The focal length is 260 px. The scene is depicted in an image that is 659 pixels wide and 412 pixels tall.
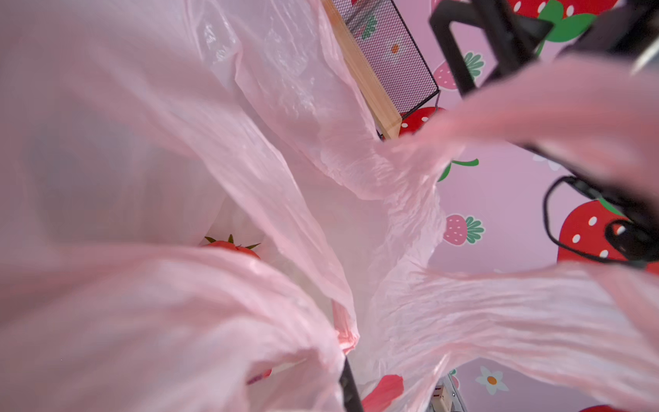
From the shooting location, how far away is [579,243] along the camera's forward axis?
0.46m

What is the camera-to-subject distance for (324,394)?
0.07m

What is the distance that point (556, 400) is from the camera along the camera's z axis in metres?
0.50

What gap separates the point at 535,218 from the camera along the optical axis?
49.9 centimetres

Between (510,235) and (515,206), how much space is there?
57 millimetres

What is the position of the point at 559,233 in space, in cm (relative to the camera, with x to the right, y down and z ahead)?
(43.5, 4.9, 47.9)

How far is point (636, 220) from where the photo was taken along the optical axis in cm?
11.8

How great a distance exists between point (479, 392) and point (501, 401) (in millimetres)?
45

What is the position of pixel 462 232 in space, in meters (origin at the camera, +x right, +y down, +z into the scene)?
(0.300, 0.057, 0.574)

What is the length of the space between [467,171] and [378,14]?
15.98 inches

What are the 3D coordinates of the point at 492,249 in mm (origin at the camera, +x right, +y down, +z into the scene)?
(348, 87, 542)

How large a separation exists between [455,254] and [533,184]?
200 mm

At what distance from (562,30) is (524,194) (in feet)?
0.88

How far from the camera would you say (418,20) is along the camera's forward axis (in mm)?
595

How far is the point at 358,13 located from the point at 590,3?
1.430 ft

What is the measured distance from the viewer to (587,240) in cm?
45.8

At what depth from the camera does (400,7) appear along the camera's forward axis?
2.023 feet

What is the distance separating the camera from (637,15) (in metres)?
0.10
